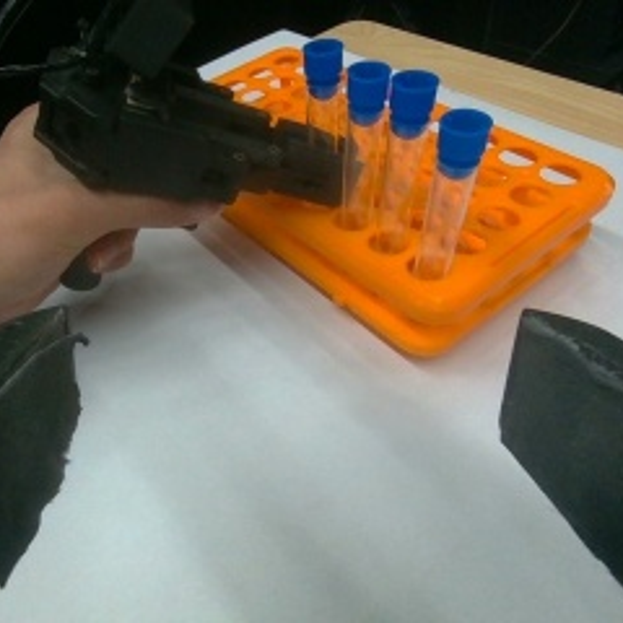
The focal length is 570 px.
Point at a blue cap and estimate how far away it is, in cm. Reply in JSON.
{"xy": [369, 71], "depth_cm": 20.7}
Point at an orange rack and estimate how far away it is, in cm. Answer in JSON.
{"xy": [541, 188], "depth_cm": 25.8}
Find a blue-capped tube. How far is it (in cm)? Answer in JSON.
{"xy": [465, 123], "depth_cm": 18.6}
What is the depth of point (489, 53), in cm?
139.9
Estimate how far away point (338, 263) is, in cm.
26.2
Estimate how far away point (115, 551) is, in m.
0.22
